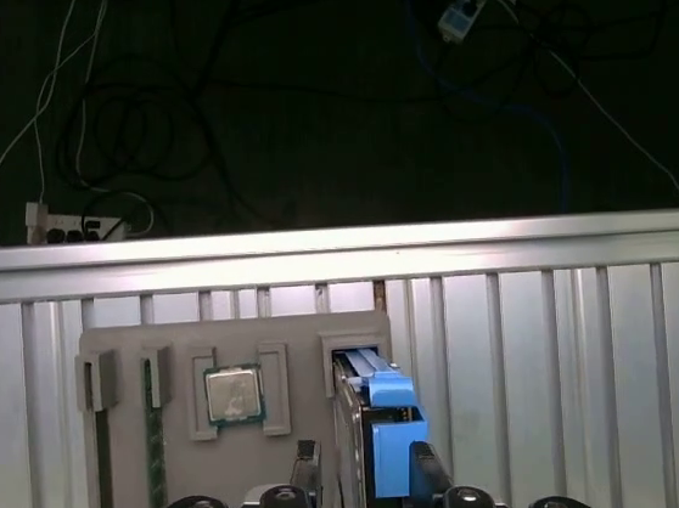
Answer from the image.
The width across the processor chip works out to three centimetres.
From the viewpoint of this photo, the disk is seventeen centimetres away.
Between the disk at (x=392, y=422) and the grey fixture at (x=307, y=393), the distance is fifteen centimetres.
